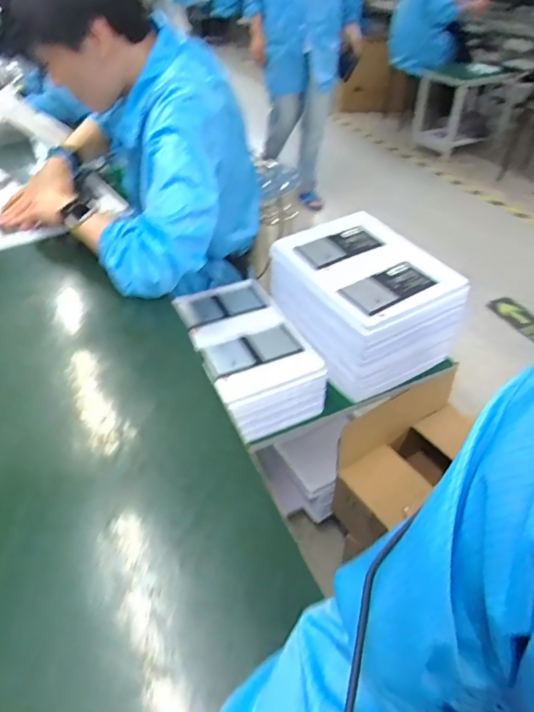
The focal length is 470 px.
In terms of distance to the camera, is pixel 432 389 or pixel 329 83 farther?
pixel 329 83

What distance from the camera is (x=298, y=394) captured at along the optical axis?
2.784 feet

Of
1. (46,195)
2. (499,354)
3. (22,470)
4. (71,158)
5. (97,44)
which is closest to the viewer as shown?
(22,470)

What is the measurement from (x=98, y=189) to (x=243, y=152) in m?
0.368

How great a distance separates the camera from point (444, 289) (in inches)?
34.35

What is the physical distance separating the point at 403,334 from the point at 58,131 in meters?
0.928

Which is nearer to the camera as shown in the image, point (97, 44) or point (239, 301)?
point (97, 44)

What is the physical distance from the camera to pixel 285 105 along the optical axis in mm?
2479

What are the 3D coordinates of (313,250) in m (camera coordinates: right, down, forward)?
(0.096, -0.216, 0.961)

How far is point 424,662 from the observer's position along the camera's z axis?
0.287 meters

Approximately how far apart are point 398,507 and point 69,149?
1.052 metres

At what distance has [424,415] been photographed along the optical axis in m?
1.121

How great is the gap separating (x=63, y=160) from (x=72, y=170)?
0.115ft

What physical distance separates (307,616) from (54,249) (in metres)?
0.834

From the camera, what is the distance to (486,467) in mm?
247

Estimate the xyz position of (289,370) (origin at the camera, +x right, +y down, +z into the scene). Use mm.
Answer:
(40, 25, 833)

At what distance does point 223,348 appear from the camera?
86.0 cm

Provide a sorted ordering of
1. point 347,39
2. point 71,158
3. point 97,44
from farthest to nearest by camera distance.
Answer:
point 347,39, point 71,158, point 97,44

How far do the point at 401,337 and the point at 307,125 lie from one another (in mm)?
2101

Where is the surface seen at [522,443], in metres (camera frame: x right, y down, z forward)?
(0.128, 0.044, 0.234)

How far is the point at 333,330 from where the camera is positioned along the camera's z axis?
87.0 centimetres

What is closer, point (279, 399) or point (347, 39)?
point (279, 399)

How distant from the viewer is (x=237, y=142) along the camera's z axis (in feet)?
3.116
